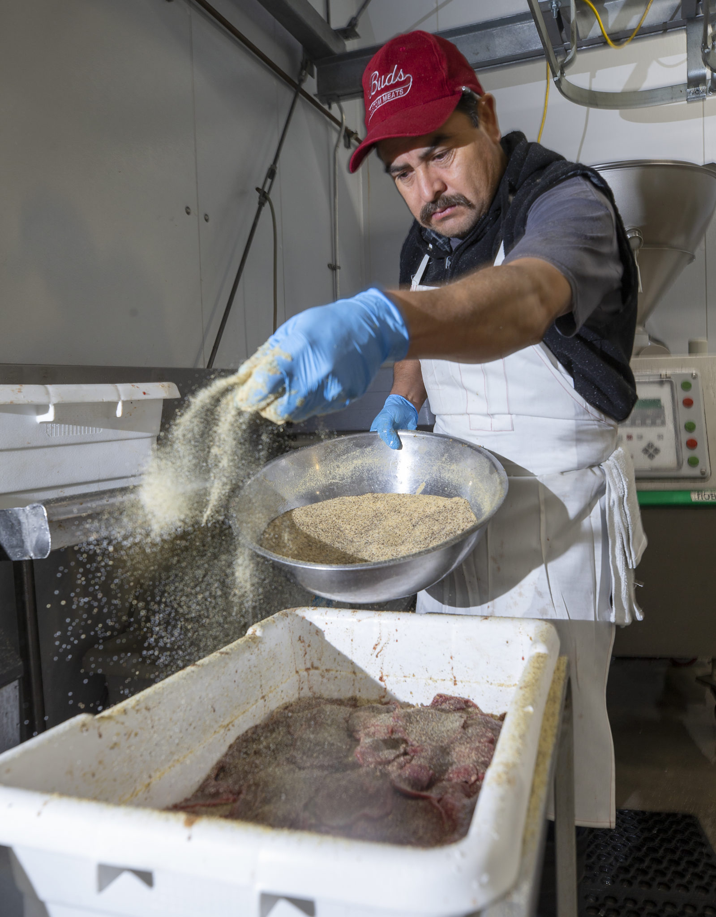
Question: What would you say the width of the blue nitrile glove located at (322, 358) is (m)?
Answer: 0.1 meters

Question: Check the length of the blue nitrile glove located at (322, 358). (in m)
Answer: 0.2 meters

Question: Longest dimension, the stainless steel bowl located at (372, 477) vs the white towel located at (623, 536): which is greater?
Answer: the stainless steel bowl

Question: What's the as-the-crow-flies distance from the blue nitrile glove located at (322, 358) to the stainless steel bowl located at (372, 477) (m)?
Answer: 0.6 meters

